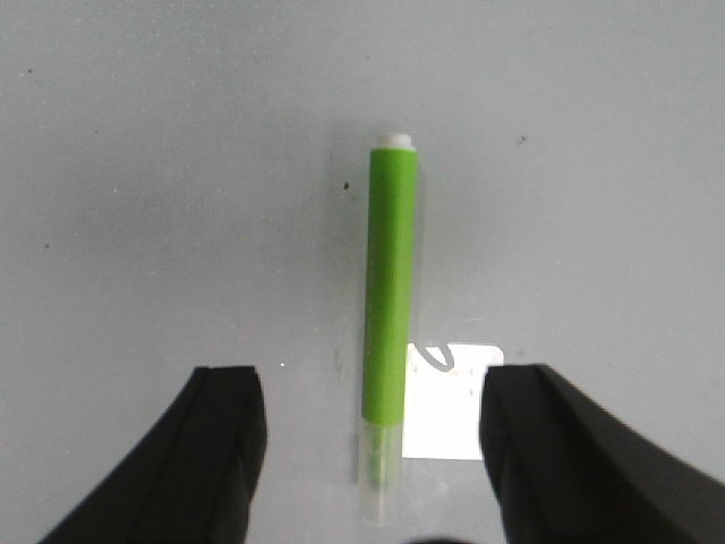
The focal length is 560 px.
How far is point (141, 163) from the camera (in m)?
0.200
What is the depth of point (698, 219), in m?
0.207
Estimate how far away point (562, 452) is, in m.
0.087
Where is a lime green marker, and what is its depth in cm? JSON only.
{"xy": [393, 159], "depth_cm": 18.9}
